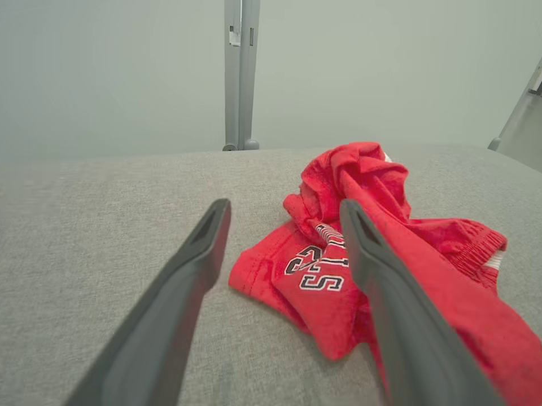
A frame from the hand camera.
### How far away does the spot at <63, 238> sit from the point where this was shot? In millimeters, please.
211

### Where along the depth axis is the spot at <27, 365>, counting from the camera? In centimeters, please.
14.3

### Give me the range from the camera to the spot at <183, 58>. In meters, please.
0.518

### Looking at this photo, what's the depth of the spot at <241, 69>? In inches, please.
22.5

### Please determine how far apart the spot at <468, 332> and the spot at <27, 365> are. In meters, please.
0.217

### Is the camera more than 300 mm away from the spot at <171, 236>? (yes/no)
no

